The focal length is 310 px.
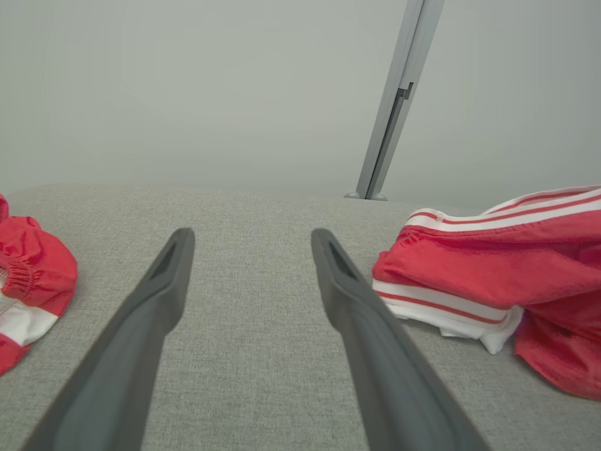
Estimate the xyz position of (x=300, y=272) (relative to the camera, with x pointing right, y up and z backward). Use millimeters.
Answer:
(0, -44, -295)

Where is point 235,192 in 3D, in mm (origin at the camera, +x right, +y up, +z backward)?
(-95, 47, -437)

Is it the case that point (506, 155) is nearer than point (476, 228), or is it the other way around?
point (476, 228)

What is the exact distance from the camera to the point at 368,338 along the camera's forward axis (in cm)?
6.9

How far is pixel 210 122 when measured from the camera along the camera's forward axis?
65.8cm

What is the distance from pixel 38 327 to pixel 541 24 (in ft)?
2.990

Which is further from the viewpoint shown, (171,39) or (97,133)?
(97,133)

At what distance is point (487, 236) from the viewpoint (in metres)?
0.250

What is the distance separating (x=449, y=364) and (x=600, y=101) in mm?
824

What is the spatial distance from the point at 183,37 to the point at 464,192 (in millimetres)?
745

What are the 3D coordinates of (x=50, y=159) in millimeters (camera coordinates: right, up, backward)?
(-601, 159, -663)

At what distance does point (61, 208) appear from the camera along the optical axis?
13.36 inches

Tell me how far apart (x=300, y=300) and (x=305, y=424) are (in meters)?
0.095

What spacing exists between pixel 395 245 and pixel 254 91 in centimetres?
50.3

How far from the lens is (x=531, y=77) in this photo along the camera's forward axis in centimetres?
68.0

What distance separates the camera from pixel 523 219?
24.7cm

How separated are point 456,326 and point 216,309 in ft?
0.607

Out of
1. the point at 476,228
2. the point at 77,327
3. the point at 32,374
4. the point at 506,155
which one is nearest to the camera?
the point at 32,374

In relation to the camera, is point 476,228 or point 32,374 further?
point 476,228

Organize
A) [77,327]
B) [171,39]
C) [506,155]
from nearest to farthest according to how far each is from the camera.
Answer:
1. [77,327]
2. [171,39]
3. [506,155]

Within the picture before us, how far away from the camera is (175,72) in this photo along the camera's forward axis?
1.956 ft

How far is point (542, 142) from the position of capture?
764mm

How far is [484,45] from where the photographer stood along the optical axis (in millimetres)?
636
